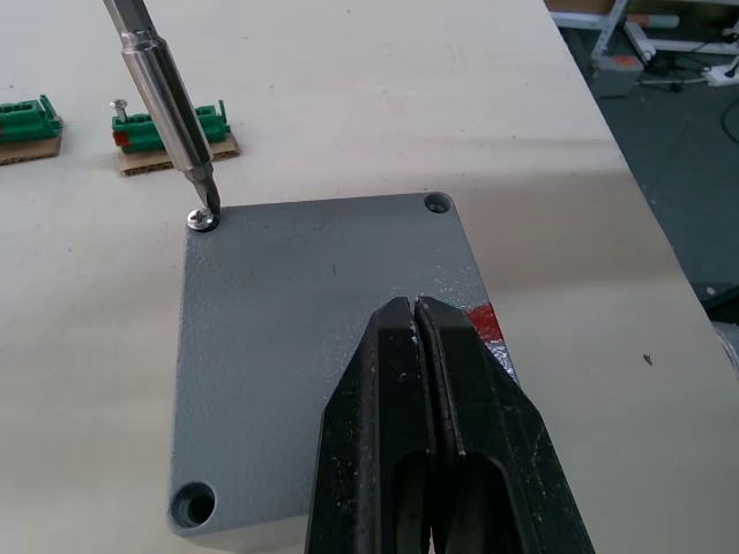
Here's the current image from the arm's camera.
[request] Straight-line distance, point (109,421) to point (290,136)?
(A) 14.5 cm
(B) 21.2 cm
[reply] A
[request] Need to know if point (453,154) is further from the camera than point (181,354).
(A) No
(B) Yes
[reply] B
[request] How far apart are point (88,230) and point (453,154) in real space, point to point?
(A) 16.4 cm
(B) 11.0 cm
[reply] A
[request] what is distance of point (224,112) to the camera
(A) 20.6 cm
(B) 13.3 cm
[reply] A
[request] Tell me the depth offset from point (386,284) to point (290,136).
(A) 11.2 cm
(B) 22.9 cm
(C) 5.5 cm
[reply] A
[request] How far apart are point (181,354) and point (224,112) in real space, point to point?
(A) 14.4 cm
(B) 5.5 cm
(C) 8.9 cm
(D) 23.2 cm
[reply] A
